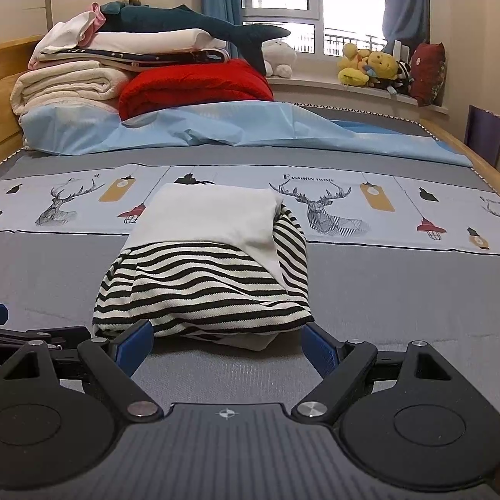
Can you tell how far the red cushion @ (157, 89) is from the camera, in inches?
33.0
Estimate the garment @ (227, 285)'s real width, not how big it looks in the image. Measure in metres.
0.246
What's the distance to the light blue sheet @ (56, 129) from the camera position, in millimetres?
876
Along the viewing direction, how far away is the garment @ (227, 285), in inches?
12.0
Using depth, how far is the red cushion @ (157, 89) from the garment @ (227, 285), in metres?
0.842
